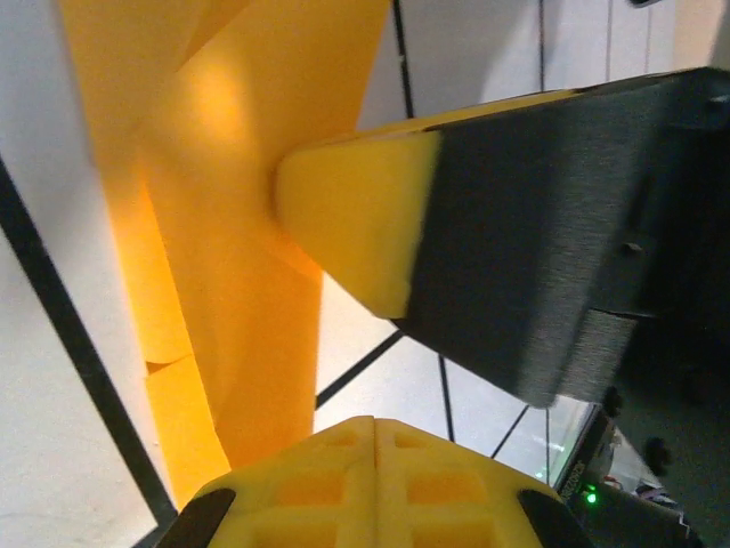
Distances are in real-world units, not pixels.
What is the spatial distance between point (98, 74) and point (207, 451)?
0.074 metres

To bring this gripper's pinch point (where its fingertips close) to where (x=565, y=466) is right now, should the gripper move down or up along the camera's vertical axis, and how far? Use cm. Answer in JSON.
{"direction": "down", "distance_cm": 10.2}

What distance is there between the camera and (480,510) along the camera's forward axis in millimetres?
59

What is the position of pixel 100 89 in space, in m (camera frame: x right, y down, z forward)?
(-0.042, -0.030, 0.071)

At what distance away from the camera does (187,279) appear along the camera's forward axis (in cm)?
8.7

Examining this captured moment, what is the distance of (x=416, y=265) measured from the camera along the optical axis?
3.03 inches

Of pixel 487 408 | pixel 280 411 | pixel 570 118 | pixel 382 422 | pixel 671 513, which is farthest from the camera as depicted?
pixel 671 513

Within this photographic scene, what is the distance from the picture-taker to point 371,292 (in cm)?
8.1

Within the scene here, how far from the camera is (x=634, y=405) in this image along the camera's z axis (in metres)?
0.087

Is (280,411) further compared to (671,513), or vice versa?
(671,513)

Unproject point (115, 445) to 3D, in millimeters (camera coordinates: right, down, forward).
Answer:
(-45, 31, 82)

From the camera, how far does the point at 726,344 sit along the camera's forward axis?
2.83 inches

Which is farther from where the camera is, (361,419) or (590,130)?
(361,419)

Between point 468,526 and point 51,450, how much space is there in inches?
2.64

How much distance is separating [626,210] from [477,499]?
0.051m

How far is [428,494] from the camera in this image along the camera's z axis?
0.238ft

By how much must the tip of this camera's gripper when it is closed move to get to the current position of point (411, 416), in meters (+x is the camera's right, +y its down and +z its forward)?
(0.015, 0.014, 0.062)

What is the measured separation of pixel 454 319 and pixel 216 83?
0.062m

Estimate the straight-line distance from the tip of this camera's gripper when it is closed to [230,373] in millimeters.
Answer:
33

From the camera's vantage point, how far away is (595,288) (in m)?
0.077

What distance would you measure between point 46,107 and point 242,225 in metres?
0.038

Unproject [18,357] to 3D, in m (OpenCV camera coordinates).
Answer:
(-0.053, 0.012, 0.069)

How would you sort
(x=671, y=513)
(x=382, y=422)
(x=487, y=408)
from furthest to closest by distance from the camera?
(x=671, y=513) → (x=487, y=408) → (x=382, y=422)

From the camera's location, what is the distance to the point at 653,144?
0.068 meters

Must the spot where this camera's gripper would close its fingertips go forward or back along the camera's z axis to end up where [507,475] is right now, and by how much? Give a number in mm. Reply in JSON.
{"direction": "back", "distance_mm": 26}
